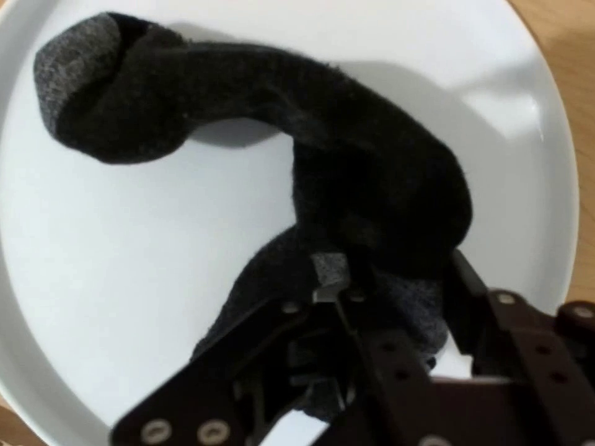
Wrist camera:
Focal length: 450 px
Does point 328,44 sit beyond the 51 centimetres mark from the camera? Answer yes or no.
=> No
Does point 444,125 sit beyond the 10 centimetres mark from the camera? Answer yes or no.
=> Yes
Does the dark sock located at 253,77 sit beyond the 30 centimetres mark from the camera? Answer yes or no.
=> No
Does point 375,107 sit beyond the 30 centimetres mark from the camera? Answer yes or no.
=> No
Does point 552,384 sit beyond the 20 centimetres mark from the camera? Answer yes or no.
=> No
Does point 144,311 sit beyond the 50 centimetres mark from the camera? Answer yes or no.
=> No
